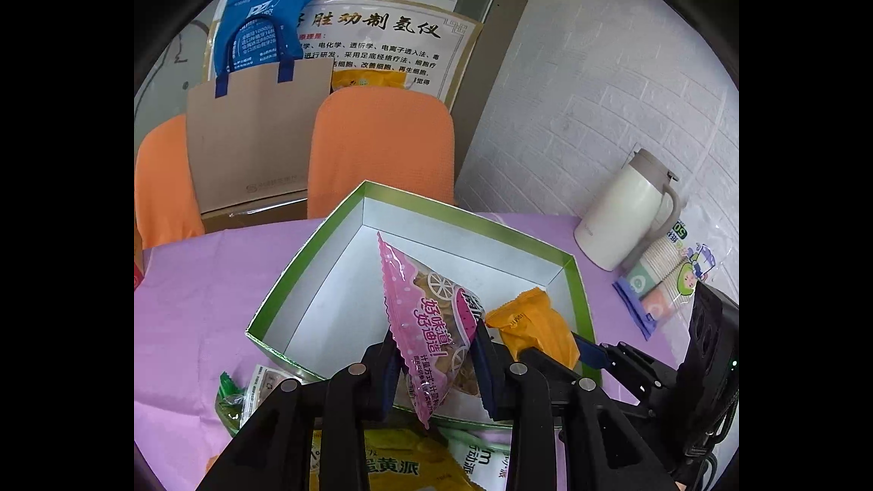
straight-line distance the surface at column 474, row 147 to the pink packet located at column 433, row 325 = 0.943 m
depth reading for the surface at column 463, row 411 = 0.171 m
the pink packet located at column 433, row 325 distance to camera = 0.099 m
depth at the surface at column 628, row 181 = 0.296 m
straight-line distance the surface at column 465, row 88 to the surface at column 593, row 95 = 0.492 m
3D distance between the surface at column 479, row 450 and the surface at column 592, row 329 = 0.151 m
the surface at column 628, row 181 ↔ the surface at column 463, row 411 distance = 0.441 m
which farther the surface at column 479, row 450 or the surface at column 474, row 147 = the surface at column 474, row 147
